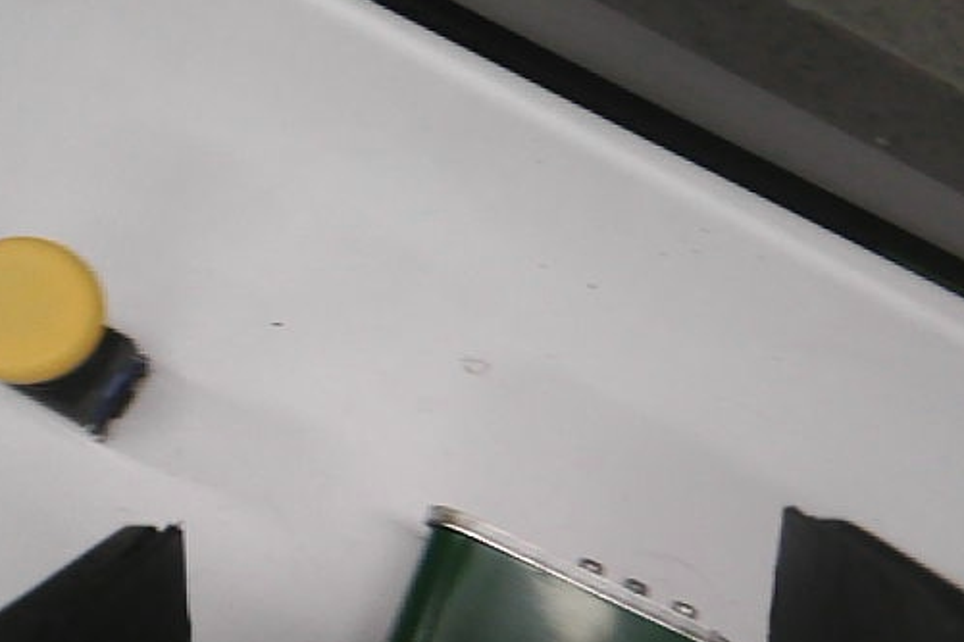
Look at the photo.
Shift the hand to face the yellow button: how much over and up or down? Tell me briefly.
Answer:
11.2 cm left and 0.4 cm up.
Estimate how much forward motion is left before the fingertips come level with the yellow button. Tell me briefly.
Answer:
Estimated 13.4 cm.
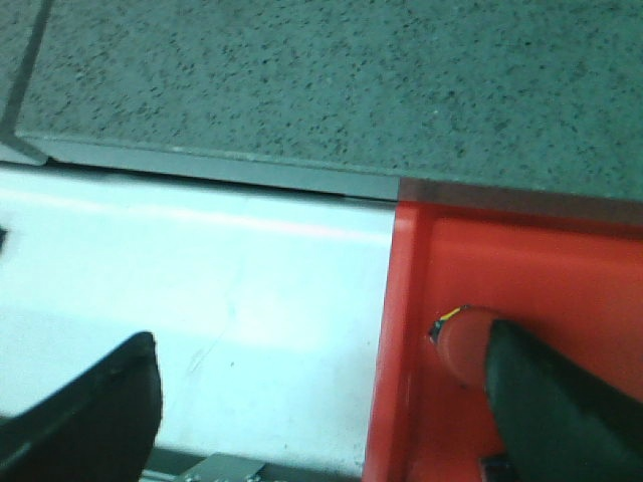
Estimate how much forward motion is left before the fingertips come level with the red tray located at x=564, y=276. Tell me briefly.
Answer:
Estimated 16.7 cm.
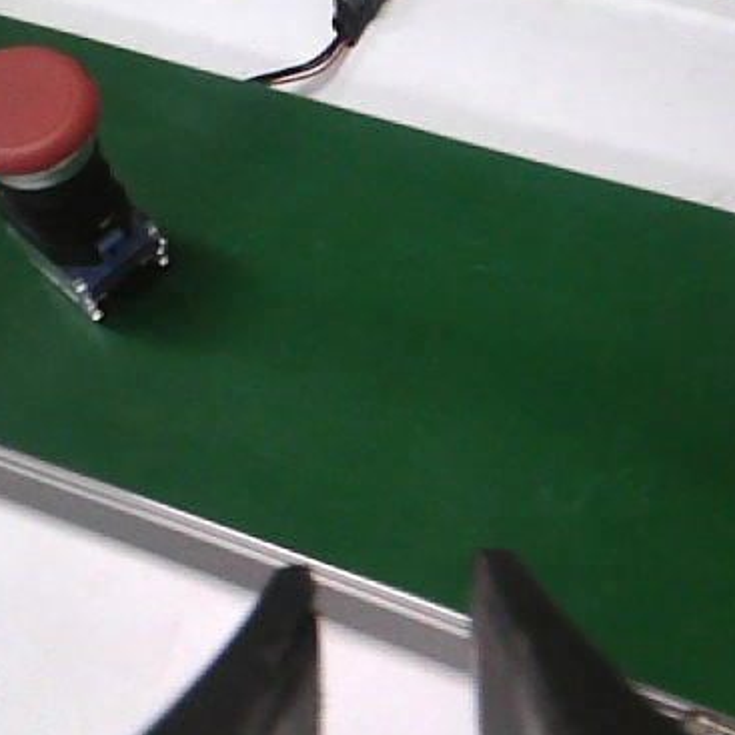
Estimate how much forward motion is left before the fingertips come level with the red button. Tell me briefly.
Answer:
Estimated 14.1 cm.
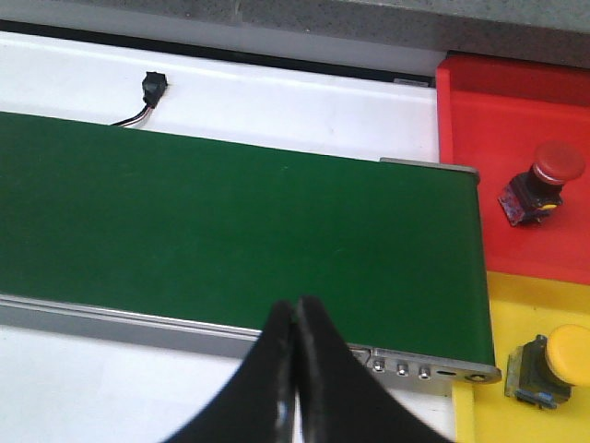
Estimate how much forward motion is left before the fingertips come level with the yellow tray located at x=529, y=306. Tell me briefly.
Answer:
Estimated 20.8 cm.
